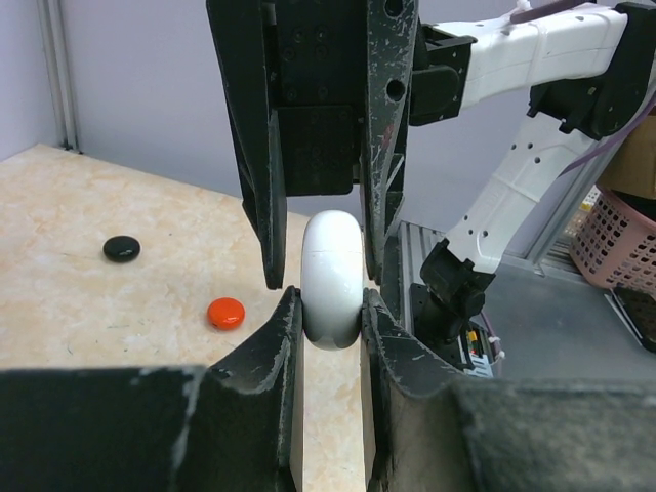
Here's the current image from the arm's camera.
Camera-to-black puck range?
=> 579 millimetres
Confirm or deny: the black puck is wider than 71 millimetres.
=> no
